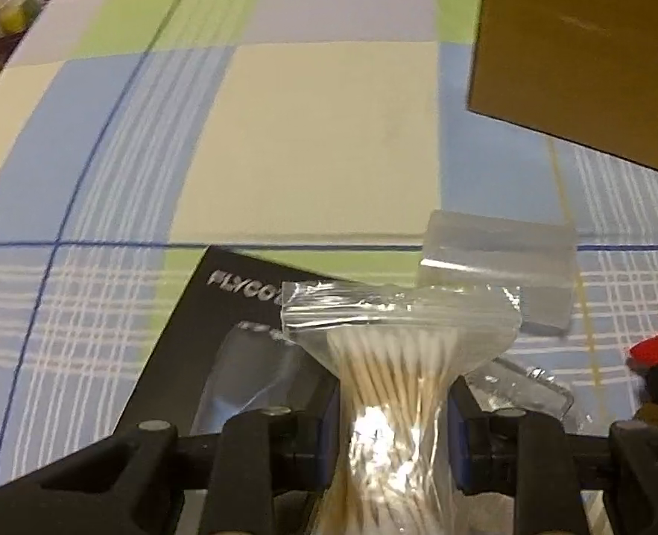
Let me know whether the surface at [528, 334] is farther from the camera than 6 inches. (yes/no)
Yes.
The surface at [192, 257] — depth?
29.0 centimetres.
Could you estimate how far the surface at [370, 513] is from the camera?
12.3 centimetres.
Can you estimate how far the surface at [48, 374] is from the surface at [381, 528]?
20.8 centimetres.
